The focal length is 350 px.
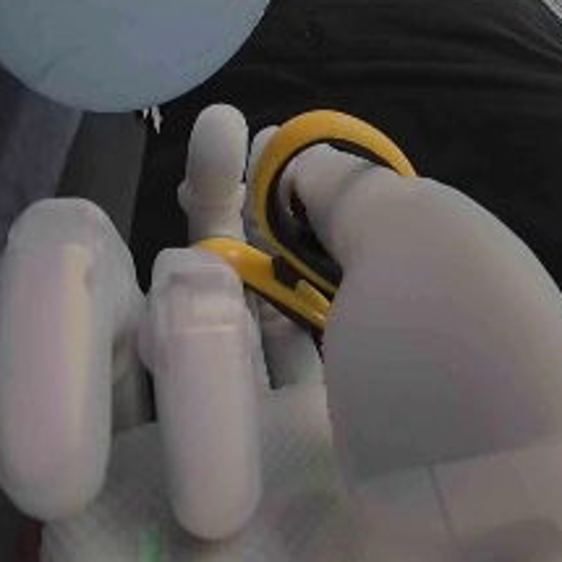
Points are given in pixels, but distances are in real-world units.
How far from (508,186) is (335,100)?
0.497 meters

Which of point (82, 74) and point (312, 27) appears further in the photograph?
point (312, 27)

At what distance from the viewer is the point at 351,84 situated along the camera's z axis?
896mm

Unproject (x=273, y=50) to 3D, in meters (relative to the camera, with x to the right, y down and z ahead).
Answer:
(-0.036, -0.542, 0.953)

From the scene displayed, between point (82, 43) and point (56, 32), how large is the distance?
11mm

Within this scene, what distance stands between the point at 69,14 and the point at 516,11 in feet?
5.744

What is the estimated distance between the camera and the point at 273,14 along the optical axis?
103.1cm

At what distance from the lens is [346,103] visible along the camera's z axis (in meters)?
0.862

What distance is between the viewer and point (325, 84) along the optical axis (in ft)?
2.932

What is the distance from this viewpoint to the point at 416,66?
0.937m

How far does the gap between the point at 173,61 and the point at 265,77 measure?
855mm

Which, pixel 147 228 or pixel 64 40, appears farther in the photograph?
pixel 147 228

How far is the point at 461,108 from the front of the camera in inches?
34.44

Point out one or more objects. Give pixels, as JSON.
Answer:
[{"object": "scissors", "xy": [335, 142]}]

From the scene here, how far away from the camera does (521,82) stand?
936 mm

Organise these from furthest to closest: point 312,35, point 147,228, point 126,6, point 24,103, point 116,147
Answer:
point 312,35 > point 147,228 > point 116,147 > point 24,103 > point 126,6

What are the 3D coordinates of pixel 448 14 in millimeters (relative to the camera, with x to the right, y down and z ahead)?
(626, -812, 1076)

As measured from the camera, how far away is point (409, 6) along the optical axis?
1.080 meters
